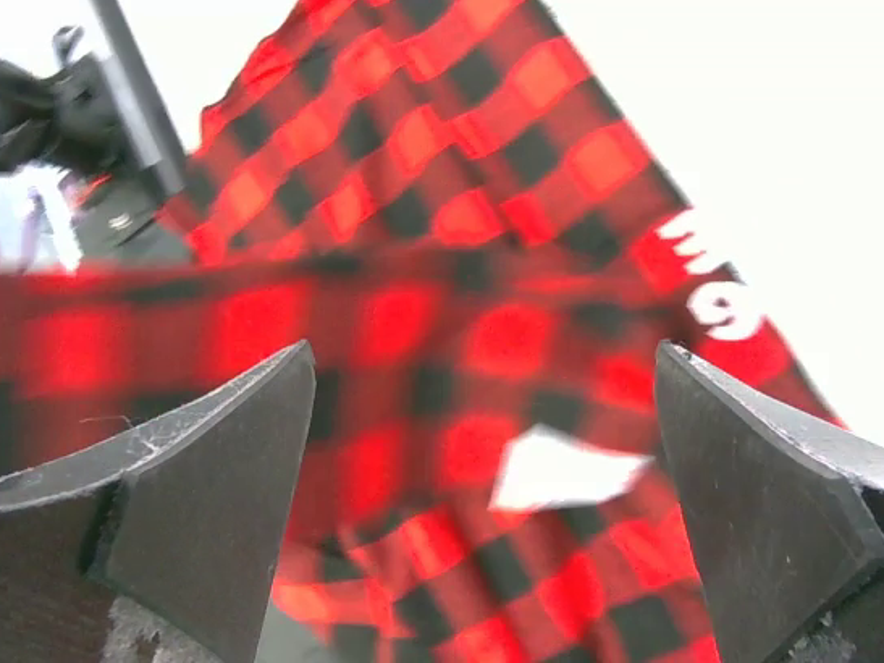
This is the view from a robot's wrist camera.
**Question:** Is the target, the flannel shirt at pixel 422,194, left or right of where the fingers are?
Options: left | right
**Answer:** left

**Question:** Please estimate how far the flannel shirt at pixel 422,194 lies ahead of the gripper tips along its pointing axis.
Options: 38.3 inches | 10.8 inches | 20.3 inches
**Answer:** 10.8 inches

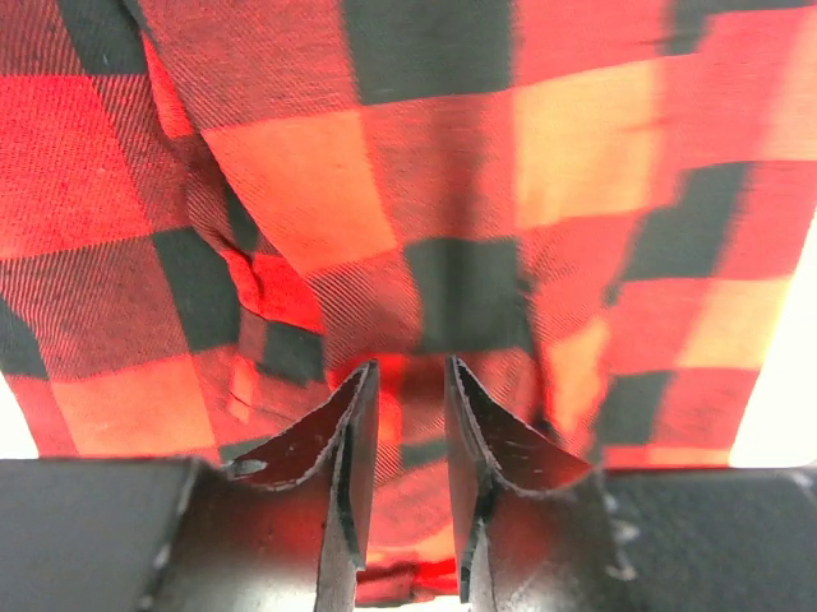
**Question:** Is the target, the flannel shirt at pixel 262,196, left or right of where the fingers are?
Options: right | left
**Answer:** left

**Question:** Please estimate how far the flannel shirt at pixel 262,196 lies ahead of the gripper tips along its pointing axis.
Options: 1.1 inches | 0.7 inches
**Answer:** 1.1 inches

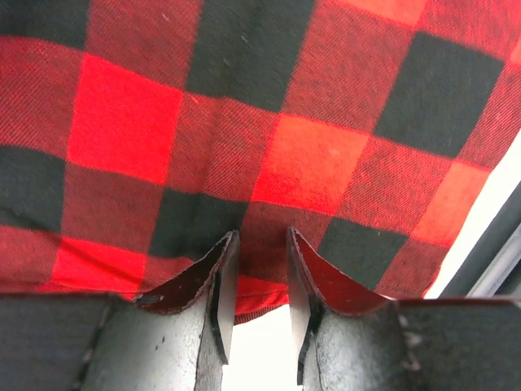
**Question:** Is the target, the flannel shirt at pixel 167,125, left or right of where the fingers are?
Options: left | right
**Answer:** left

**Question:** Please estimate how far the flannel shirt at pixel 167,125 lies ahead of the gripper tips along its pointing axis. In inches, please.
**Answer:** 0.7 inches

